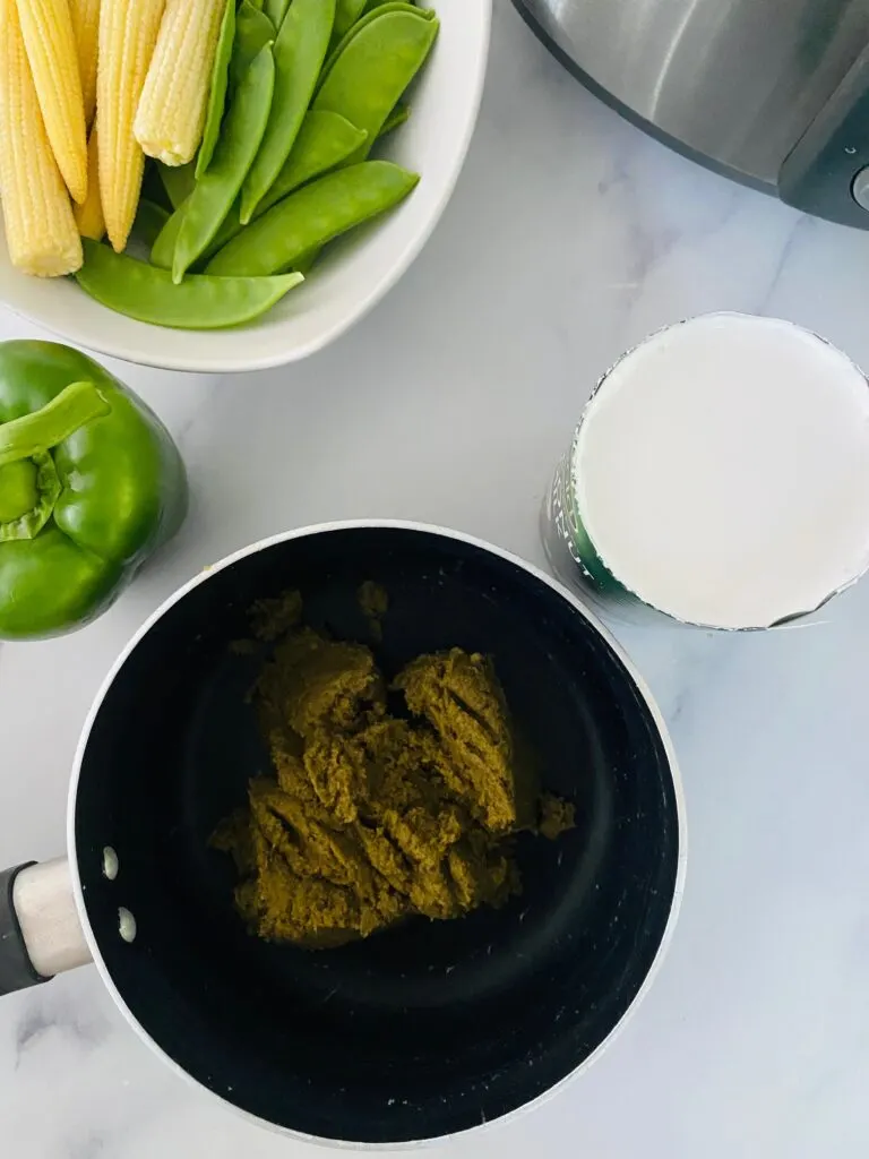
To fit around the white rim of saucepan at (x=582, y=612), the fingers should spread 16 cm.
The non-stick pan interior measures 17 cm across.
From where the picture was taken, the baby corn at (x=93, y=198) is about 44 cm away.
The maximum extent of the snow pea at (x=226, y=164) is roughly 7 cm.
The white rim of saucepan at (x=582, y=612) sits 41 cm from the camera.
